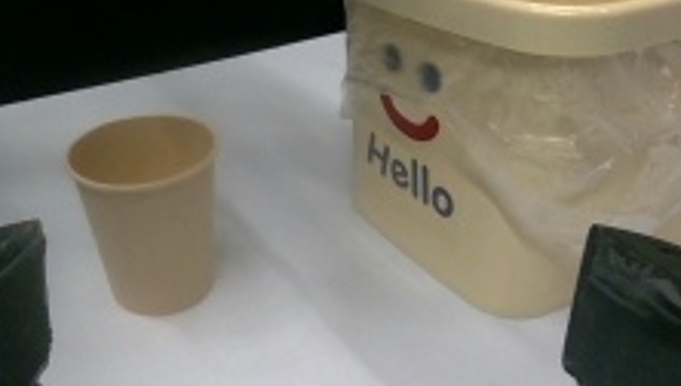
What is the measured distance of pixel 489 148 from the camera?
29.4cm

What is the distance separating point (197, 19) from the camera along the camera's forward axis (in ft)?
3.027

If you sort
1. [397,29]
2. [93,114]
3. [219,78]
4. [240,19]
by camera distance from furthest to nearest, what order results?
[240,19] → [219,78] → [93,114] → [397,29]

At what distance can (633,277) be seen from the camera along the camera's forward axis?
8.5cm

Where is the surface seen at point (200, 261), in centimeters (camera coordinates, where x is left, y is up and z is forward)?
(6.9, -3.4, 32.0)

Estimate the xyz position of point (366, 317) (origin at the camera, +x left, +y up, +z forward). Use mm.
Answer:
(-12, -61, 329)

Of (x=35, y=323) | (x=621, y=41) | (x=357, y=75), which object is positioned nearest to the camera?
(x=35, y=323)

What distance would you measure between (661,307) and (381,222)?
30.4cm

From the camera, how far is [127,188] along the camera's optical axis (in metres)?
0.272

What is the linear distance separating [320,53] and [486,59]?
0.392 metres

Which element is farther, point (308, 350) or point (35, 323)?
point (308, 350)

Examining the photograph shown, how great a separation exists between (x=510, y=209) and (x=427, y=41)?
8.1cm

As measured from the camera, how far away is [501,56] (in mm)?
275

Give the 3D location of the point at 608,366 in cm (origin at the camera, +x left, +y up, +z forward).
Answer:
(-3.3, -2.2, 8.8)

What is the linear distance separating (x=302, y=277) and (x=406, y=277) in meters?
0.054

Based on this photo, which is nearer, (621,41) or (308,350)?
(621,41)

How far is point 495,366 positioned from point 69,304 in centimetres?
21.0

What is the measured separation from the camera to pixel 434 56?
0.303m

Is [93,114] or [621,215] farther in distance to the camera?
[93,114]

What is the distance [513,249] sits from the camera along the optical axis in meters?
0.311

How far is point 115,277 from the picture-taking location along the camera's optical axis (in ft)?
1.025

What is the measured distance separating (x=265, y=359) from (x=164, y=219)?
3.11 inches

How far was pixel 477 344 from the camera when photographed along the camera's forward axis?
0.315 meters
